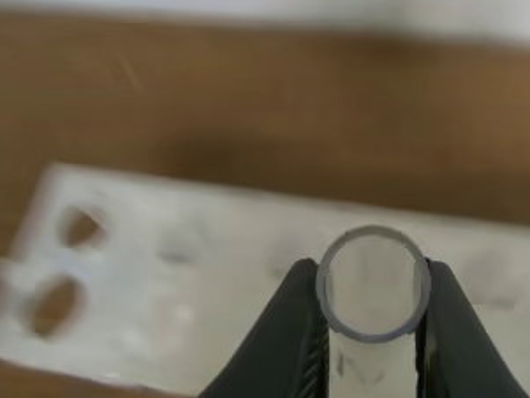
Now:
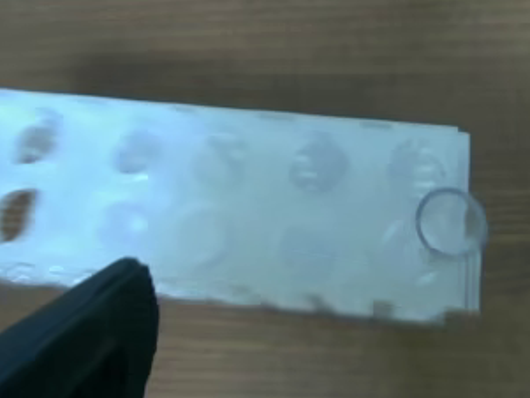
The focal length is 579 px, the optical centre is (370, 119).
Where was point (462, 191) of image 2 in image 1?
out of view
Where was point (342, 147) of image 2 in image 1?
[515, 259]
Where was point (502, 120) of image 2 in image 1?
out of view
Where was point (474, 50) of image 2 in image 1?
out of view
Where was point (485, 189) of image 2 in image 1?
out of view
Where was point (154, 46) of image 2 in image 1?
[250, 128]
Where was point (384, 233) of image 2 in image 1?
out of view
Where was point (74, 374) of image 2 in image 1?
on the gripper
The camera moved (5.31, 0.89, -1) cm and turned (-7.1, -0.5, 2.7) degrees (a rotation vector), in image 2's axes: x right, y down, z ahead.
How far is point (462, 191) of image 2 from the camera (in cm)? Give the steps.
In image 1: out of view, so can't triangulate
Estimated depth ≈ 17.5 cm
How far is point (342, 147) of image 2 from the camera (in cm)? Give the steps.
In image 1: (515, 259)
Lens distortion: small
Without the rotation = (515, 259) rotated by (7.1, 0.5, -2.7) degrees = (522, 178)
Parallax in x = 522 - 342 = 180 px
Pixels from centre = 522 - 370 = 152 px
Depth = (focal length × move right - pixels from centre × move ahead) / parallax = (579 × 5.31 - 152 × (-1)) / 180 = (3074.49 - (-152)) / 180 = 3226.49 / 180 = 17.9 cm
